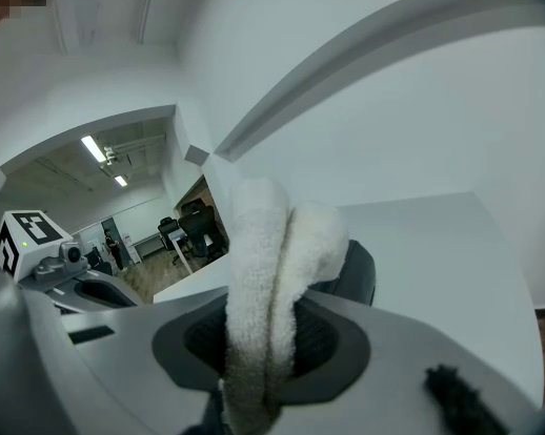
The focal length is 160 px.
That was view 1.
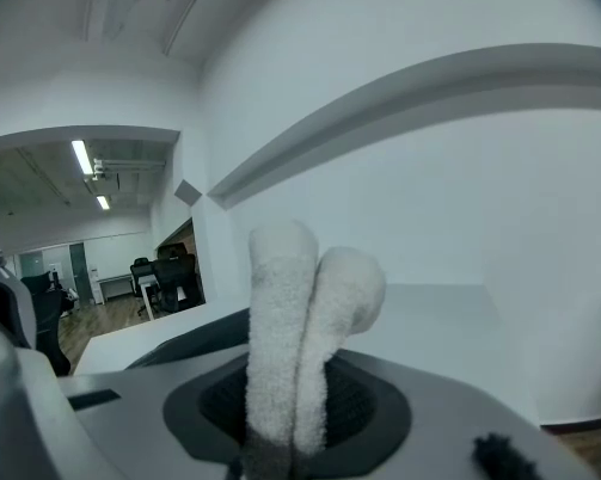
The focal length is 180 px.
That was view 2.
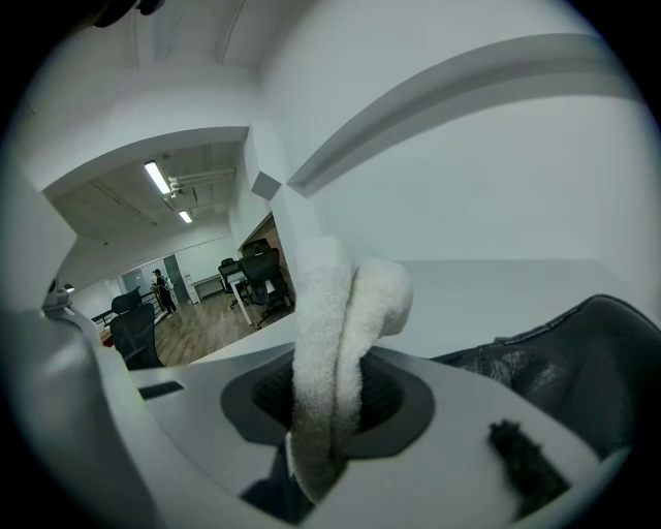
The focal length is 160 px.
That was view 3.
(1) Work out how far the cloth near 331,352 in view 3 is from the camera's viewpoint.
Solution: ~7.0 centimetres
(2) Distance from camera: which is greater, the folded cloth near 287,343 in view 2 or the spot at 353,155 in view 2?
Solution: the spot at 353,155 in view 2
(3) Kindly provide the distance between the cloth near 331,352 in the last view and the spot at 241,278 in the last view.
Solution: ~257.5 centimetres
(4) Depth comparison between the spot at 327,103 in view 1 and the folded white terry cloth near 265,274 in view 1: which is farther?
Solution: the spot at 327,103 in view 1
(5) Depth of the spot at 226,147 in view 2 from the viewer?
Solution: ~113.2 centimetres
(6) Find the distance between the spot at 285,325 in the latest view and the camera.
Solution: ~46.2 centimetres
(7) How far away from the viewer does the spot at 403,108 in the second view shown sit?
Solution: ~56.1 centimetres
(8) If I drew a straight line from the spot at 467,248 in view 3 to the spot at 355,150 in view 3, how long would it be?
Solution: ~76.4 centimetres
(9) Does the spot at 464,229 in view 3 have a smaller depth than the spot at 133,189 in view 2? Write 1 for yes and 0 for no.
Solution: 1
